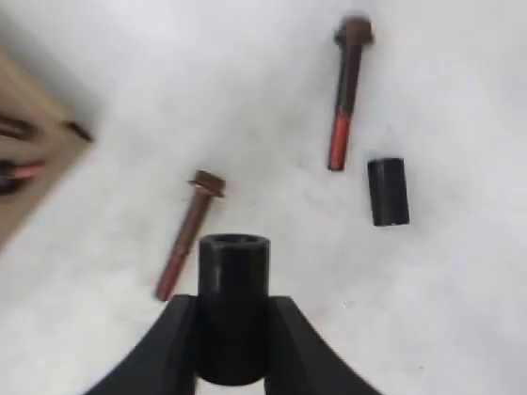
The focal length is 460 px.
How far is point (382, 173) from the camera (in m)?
0.229
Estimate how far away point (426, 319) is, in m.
0.244
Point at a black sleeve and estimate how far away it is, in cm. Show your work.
Pixel: (234, 268)
Edges: (231, 385), (234, 234)
Size in the image = sqrt((234 - 231)^2 + (385 - 234)^2) = 151 px
Real size: about 3.6 cm
Depth = focal length * real size / size in the image = 460 * 3.6 / 151 = 11.0 cm
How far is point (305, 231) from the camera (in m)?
0.244
